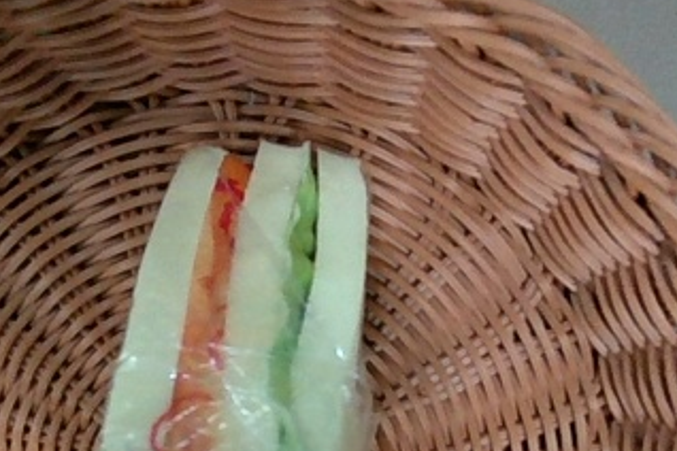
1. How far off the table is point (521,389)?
17 millimeters.
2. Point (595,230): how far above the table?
37 millimeters.
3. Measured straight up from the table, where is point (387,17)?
51 millimeters.
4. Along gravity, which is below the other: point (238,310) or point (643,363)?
Point (643,363).
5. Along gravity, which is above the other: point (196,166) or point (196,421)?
Point (196,421).
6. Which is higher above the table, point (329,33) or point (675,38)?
Point (329,33).
